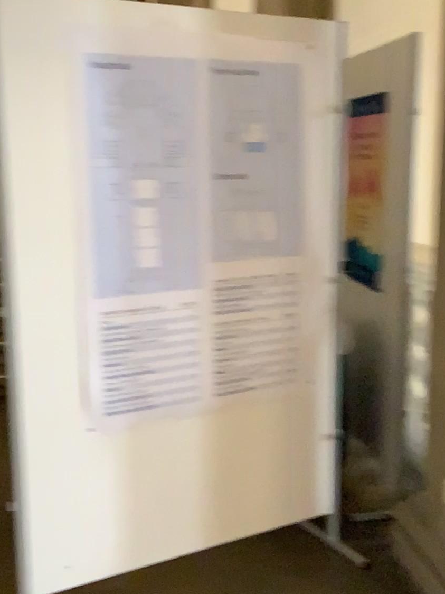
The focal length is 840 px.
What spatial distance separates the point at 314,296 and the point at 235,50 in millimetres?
881

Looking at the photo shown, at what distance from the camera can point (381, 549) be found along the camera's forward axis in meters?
3.19

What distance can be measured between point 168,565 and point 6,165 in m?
1.55

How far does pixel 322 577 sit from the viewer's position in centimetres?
298

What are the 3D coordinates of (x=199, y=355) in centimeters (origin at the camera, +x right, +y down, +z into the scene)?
(-8, 20, 279)

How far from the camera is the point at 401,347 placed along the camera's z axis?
3.59 m

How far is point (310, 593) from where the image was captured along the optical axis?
2872 mm

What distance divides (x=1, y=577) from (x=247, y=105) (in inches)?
73.2

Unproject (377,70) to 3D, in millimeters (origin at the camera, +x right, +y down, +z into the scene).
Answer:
(754, -1097, 4102)

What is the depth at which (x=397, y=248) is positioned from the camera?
3.52 m

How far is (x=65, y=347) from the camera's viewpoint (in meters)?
2.55

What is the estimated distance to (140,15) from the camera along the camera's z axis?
2.56 metres

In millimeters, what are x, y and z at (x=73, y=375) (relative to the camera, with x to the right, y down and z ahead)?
(-461, 242, 2581)

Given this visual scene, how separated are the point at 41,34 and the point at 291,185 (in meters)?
0.96

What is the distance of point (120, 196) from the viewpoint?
2570 mm

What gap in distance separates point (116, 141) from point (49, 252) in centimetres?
39

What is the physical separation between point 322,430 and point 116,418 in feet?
2.81

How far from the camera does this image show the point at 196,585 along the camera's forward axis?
291 centimetres
